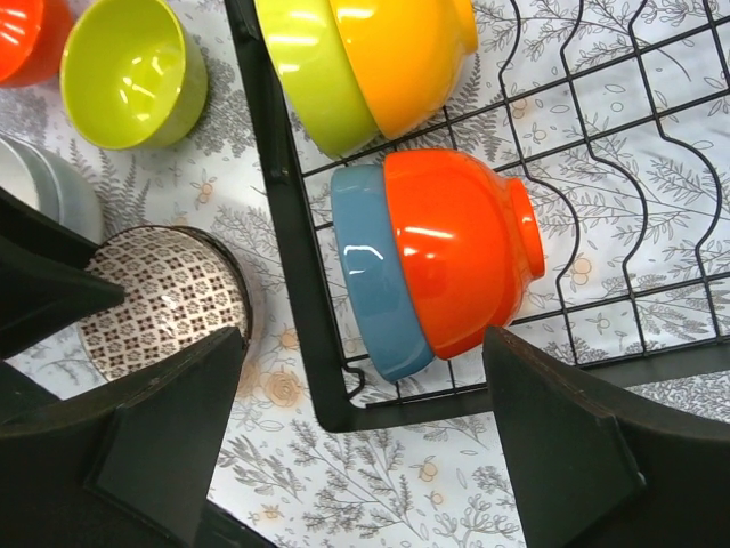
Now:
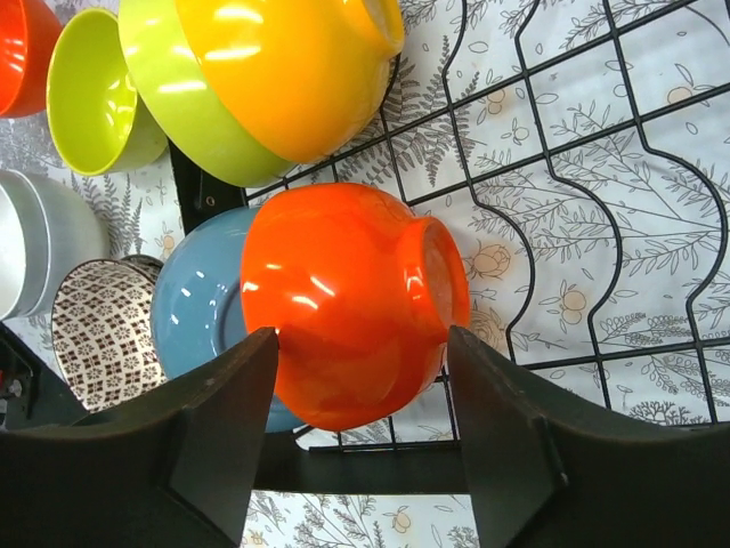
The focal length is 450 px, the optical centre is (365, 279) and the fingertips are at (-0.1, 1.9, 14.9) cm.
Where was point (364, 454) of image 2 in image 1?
[423, 403]
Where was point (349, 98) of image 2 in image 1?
[445, 78]
